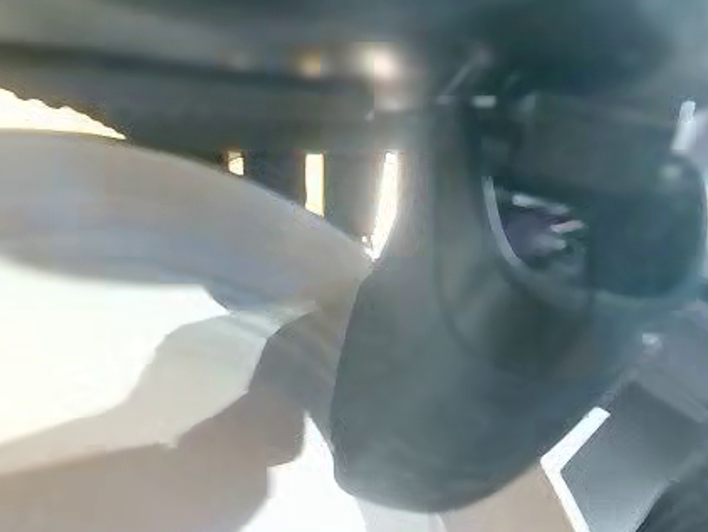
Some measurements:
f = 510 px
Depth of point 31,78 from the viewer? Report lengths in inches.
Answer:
3.3 inches
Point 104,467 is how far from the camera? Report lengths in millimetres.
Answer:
102 millimetres
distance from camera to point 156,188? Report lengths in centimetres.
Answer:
11.4 centimetres
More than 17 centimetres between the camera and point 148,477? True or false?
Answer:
false
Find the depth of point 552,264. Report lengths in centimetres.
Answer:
5.3 centimetres
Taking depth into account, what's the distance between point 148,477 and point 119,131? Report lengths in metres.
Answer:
0.072 metres
